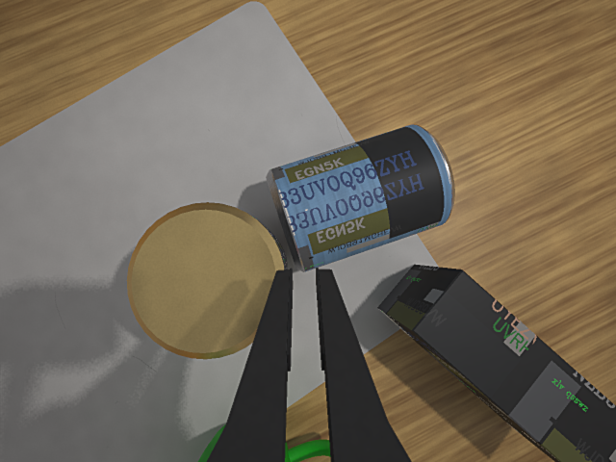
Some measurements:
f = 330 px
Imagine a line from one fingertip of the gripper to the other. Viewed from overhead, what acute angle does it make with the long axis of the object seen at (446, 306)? Approx. 43 deg
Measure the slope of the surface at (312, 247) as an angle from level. Approx. 38 deg
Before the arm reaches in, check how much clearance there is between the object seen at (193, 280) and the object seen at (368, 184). Approx. 4 mm
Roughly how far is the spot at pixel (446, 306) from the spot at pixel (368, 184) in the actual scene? Approx. 84 mm
